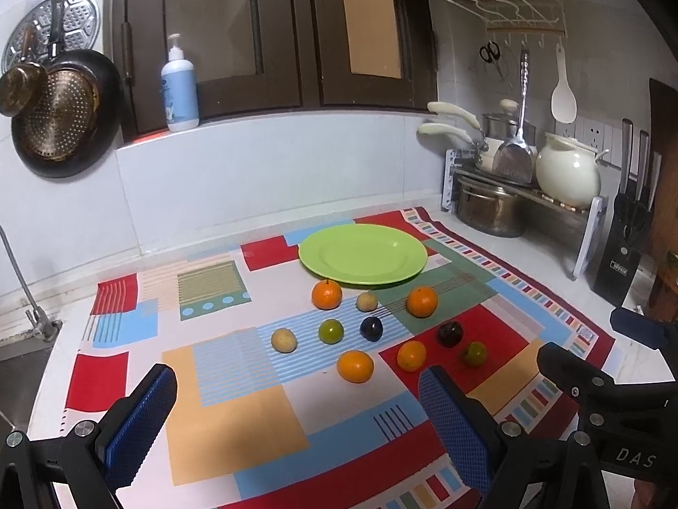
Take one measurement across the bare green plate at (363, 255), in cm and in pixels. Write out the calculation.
Physical span ≈ 21.6 cm
Edges: (298, 251), (427, 258)
Span in the image = √((427 − 298)² + (258 − 251)²) = 129 px
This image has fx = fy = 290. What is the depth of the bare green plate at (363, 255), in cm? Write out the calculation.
Depth = focal length × physical span ÷ span in the image = 290 × 21.6 ÷ 129 = 48.6 cm
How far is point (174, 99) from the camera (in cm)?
39.0
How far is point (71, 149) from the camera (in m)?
0.325
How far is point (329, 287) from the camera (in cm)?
37.5
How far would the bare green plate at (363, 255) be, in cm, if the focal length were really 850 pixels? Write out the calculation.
Depth = focal length × physical span ÷ span in the image = 850 × 21.6 ÷ 129 = 142.3 cm
